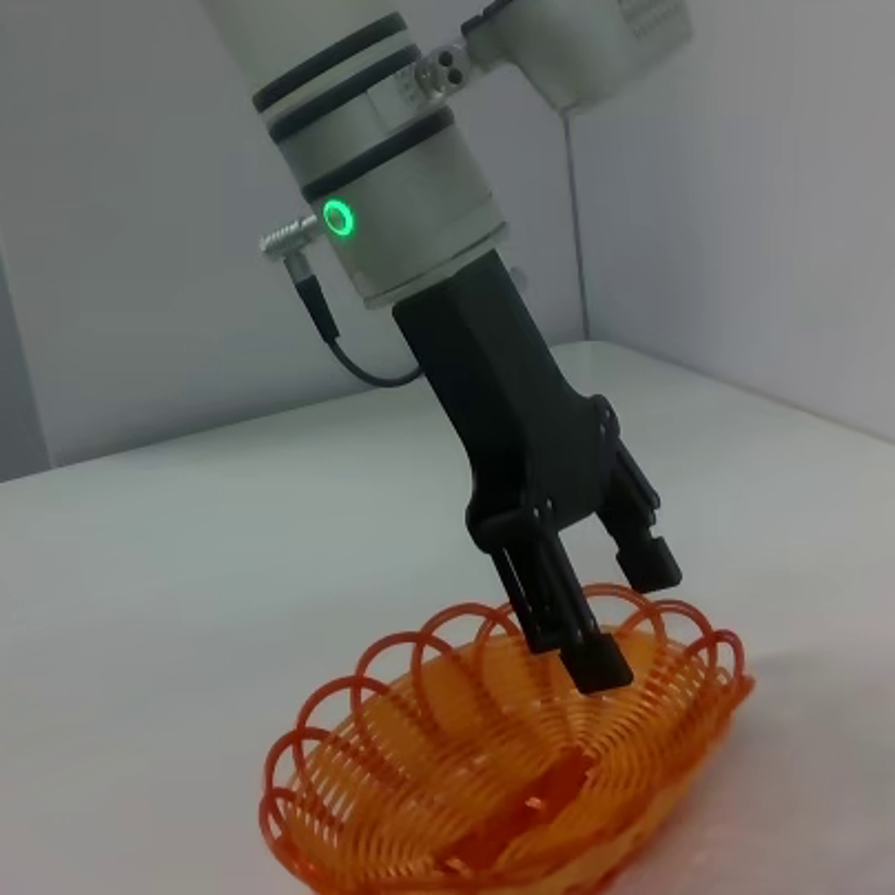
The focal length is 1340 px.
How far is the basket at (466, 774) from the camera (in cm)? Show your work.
Physical size ≈ 14.3 cm
Edges: (280, 739), (718, 739)
Size in the image = 718 − 280 = 438 px
Distance = focal length × physical size ÷ size in the image = 1340 × 14.3 ÷ 438 = 43.7 cm
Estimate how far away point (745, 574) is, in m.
0.589
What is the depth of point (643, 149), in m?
0.837
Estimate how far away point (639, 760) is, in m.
0.448
